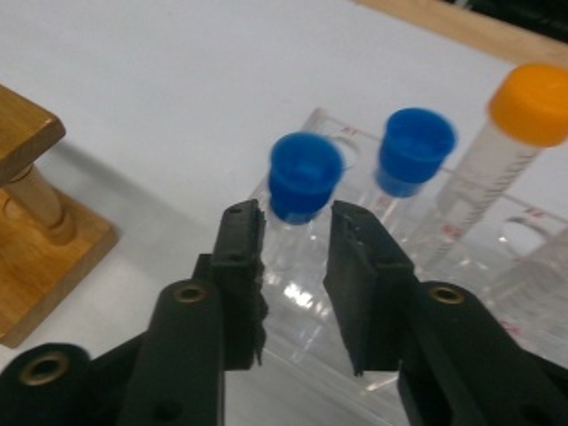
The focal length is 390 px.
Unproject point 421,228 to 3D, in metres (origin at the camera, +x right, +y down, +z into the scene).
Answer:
(0.047, 0.005, 0.136)

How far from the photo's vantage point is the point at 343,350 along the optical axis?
177mm

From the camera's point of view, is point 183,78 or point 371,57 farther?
point 371,57

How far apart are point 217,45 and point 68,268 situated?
205 mm

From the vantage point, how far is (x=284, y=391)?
0.166 m

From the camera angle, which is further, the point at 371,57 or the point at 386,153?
the point at 371,57

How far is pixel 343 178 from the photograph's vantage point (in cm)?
14.5

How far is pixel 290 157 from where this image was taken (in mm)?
70

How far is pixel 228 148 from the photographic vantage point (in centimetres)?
23.8

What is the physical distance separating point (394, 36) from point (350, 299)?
0.302 meters

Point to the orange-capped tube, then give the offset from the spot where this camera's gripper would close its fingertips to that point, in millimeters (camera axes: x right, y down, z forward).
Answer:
(494, 151), offset (58, -24, 0)

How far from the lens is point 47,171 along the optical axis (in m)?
0.214

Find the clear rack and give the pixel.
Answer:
(343, 134)

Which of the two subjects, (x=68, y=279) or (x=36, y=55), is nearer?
(x=68, y=279)

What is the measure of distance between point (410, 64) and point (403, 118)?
0.781 ft

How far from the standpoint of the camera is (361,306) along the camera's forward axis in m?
0.077

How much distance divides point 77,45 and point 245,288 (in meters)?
0.290

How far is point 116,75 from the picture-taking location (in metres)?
0.264

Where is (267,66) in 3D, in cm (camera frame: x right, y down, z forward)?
(-1.3, -10.9, 28.6)
